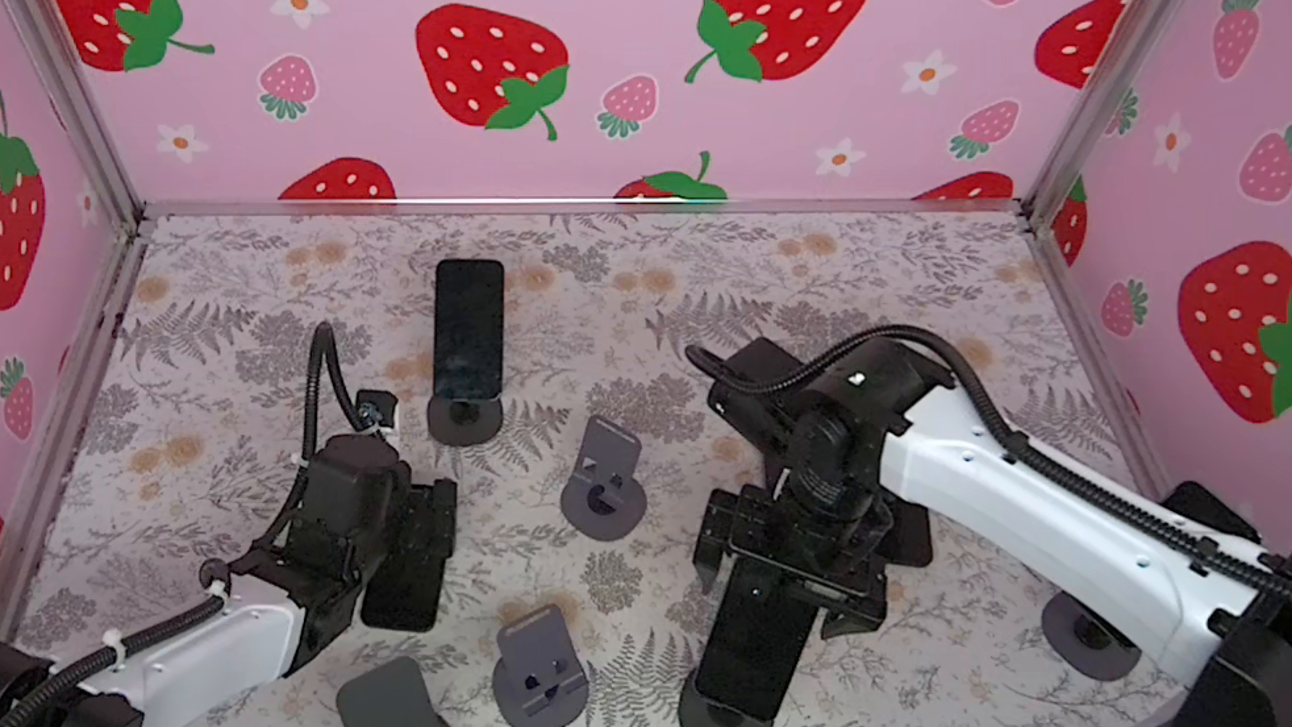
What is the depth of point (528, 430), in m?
1.031
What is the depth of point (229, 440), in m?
1.019
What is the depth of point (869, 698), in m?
0.855
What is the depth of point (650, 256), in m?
1.188
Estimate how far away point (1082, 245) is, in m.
1.197
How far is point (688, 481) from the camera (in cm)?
99.1
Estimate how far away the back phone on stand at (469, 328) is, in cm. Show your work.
Actual size ≈ 14.0 cm
Opposite edges: (469, 260), (469, 397)
Size in the image = 397 - 260 = 137 px
Focal length ≈ 960 px
Depth = focal length × actual size / size in the image = 960 × 14.0 / 137 = 98.1 cm
